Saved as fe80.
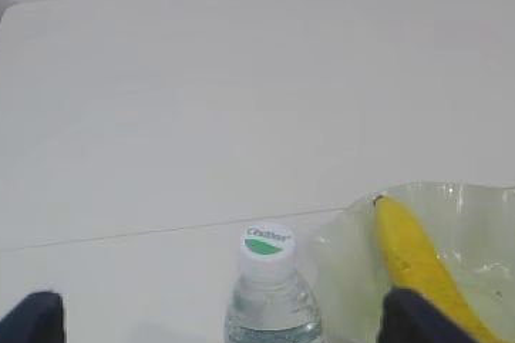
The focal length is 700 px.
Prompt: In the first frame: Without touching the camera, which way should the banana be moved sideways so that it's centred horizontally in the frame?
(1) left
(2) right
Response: (1)

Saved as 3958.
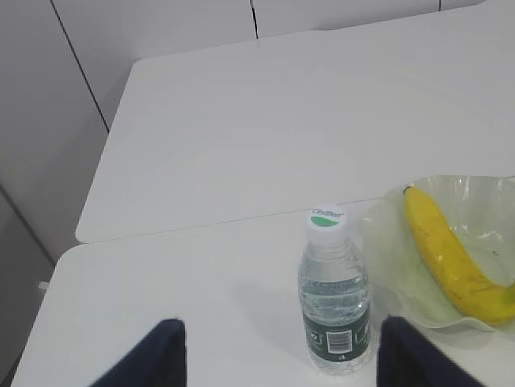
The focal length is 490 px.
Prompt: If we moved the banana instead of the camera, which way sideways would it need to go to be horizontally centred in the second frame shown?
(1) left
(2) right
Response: (1)

